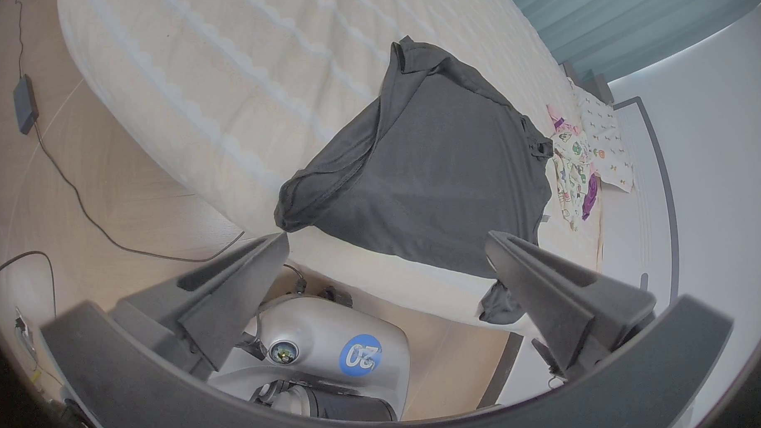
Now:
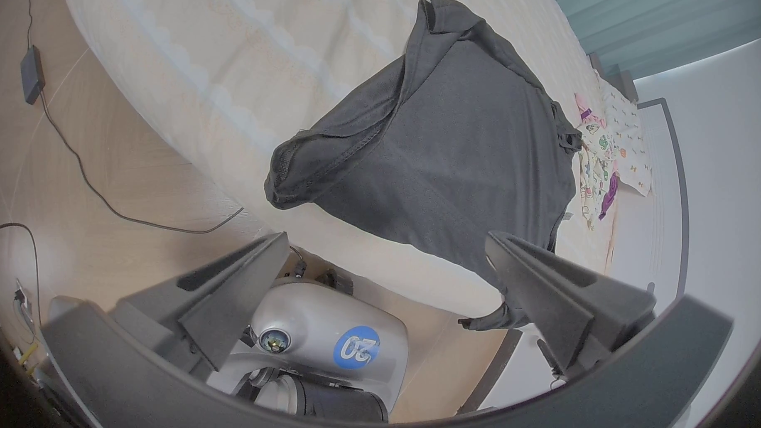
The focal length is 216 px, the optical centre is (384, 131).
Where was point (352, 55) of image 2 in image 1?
[336, 102]
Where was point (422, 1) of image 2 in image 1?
[394, 44]
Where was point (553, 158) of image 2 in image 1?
[526, 167]
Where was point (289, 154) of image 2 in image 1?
[291, 189]
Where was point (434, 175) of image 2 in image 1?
[411, 196]
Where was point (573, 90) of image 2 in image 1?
[545, 102]
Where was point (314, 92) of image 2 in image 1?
[307, 136]
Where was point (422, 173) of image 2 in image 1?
[401, 195]
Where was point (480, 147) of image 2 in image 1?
[452, 168]
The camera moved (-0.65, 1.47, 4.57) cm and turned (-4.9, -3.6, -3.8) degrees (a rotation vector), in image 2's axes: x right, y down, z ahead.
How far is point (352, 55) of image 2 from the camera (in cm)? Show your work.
Match in image 1: (336, 102)
Lens distortion: small
With the camera's turn undone = (336, 102) rotated by (4.9, 3.6, 3.8) degrees = (352, 81)
Disparity in y = 81 − 55 = 26 px
Pixels from centre = 81 − 131 = -50 px
Depth = (focal length × move down − pixels from centre × move ahead) / disparity = (216 × 1.47 − (-50) × 4.57) / 26 = (317.52 − (-228.5)) / 26 = 546.02 / 26 = 21.0 cm
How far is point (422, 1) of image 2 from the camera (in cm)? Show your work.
Match in image 1: (394, 44)
Lens distortion: too large to triangulate
Estimated depth ≈ 26.7 cm
